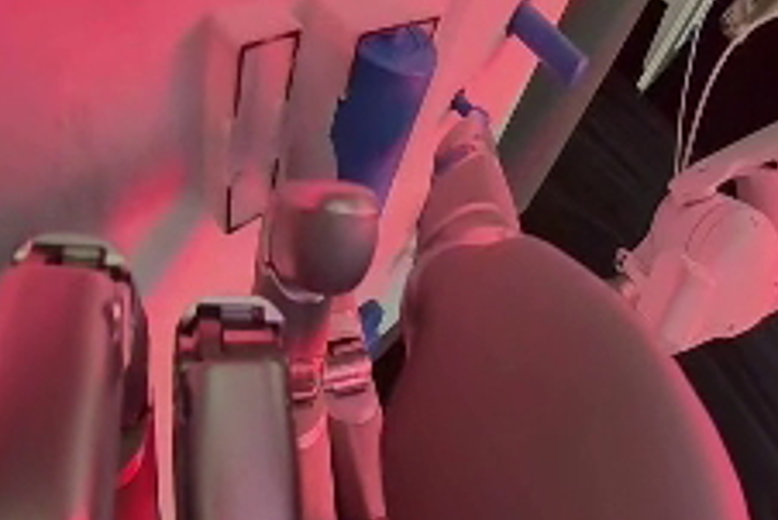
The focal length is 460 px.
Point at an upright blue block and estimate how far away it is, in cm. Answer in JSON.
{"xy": [383, 108], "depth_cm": 13.5}
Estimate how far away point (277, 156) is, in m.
0.137
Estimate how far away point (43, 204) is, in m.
0.090
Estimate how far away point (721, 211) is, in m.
0.287
